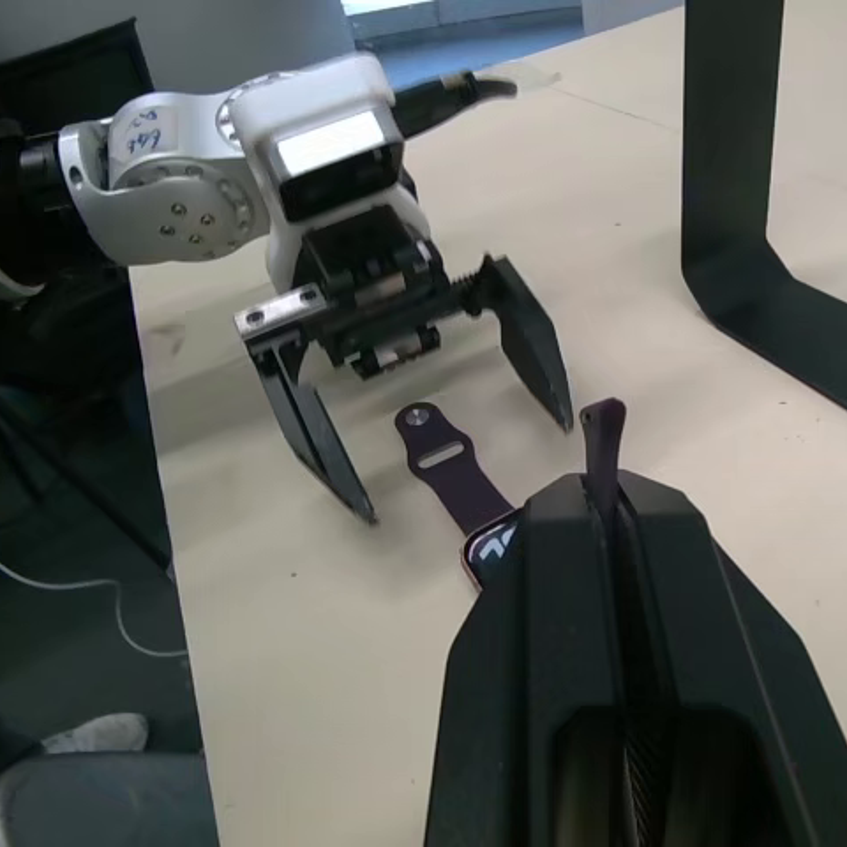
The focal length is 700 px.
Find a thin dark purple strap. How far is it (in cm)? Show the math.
Pixel: (472, 498)
Edge pixels: (424, 481), (474, 448)
Size in pixels = sqrt((474 - 424)^2 + (481 - 448)^2) = 60 px
True size ≈ 2.3 cm
Distance from the camera = focal length * true size / size in pixels = 700 * 2.3 / 60 = 26.8 cm
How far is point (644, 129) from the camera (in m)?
0.52
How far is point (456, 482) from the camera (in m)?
0.26
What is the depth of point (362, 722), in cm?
19.7
